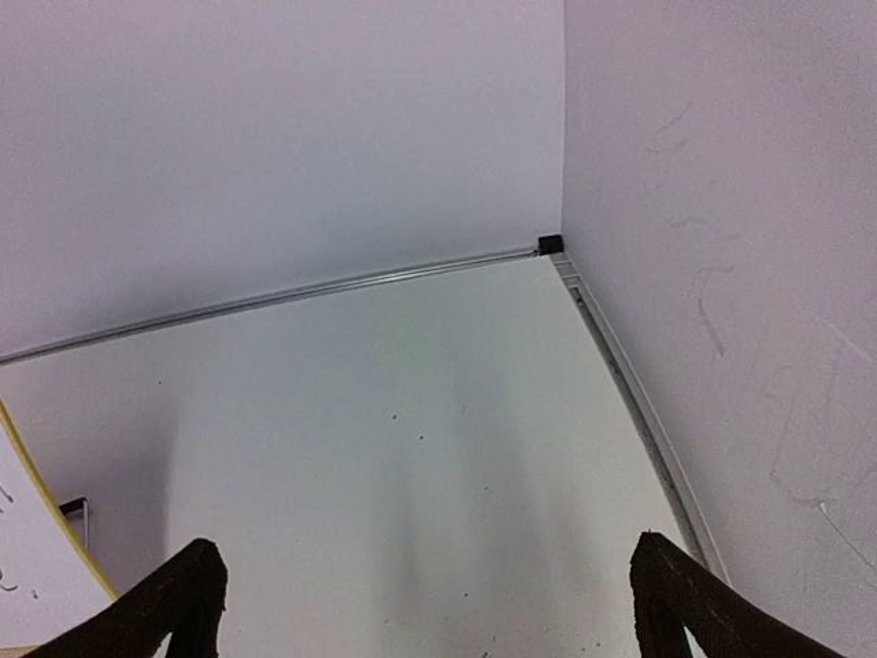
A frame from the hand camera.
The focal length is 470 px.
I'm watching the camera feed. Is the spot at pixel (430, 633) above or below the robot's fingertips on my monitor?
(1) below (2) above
1
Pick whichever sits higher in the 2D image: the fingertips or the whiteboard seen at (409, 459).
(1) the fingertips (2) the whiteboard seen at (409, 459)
2
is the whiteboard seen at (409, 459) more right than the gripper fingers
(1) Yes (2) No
2
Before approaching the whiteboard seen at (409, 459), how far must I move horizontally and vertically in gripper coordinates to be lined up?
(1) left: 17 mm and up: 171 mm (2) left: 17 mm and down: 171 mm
2
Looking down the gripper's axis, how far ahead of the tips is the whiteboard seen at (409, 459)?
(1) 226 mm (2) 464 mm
1
